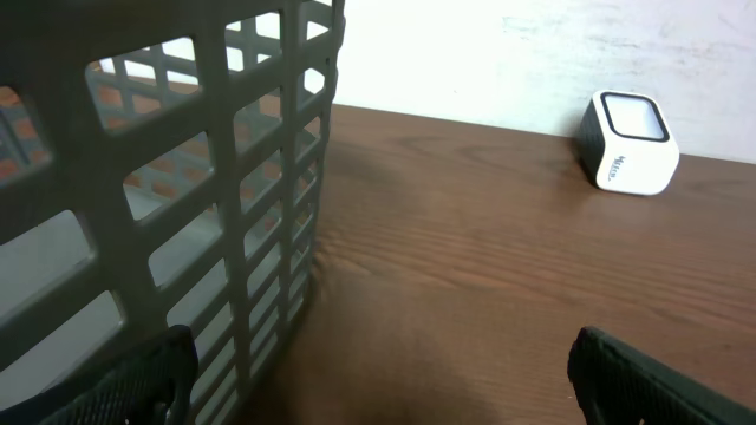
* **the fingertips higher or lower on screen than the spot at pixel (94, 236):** Lower.
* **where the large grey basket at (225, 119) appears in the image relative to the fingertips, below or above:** Above.
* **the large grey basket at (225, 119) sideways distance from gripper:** Left: 4.6cm.
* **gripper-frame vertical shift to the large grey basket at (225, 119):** Up: 4.7cm.
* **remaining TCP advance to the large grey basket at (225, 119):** 4.5cm.
